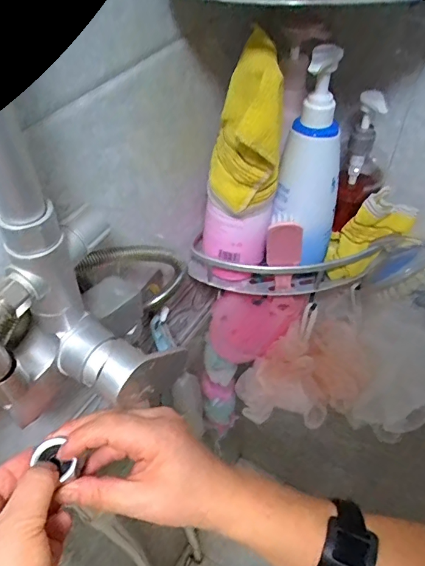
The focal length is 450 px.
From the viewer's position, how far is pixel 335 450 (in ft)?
3.156

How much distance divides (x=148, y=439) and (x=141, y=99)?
25.9cm

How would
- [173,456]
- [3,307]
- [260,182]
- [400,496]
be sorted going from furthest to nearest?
1. [400,496]
2. [260,182]
3. [173,456]
4. [3,307]

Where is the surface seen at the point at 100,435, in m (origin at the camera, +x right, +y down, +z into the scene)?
(-0.076, 0.104, 0.307)

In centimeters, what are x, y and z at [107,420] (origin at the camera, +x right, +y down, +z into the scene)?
(-7.2, 9.4, 31.0)

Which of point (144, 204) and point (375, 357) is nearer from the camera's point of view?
point (144, 204)

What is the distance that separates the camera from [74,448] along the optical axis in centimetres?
30.9

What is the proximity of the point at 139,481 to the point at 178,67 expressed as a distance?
329mm

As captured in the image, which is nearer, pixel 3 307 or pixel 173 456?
pixel 3 307

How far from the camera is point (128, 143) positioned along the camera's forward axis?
0.366 metres

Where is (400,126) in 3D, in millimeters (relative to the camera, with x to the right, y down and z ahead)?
(189, -157, 454)

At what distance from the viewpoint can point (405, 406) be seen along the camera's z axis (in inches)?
20.73

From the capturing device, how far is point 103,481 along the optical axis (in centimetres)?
31.5

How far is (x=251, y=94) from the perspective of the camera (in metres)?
0.357

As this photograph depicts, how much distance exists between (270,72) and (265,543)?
35.3cm

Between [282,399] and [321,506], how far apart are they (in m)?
0.184

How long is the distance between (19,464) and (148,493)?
0.094 meters

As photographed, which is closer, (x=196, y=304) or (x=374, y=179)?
(x=374, y=179)

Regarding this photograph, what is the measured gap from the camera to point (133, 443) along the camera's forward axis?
0.307 m

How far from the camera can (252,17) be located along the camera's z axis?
37.1 cm

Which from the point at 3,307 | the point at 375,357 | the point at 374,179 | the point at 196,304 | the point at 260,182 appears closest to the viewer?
the point at 3,307

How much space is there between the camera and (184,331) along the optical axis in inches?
24.11

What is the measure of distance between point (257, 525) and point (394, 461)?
677 millimetres
